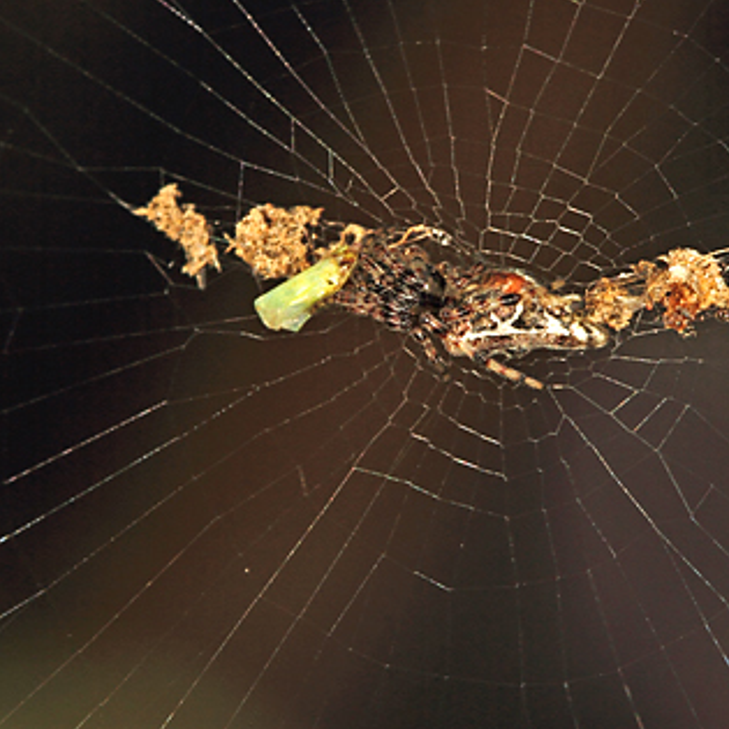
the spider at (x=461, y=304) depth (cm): 4
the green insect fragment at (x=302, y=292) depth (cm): 4
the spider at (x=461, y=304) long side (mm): 12
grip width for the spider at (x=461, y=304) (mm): 5
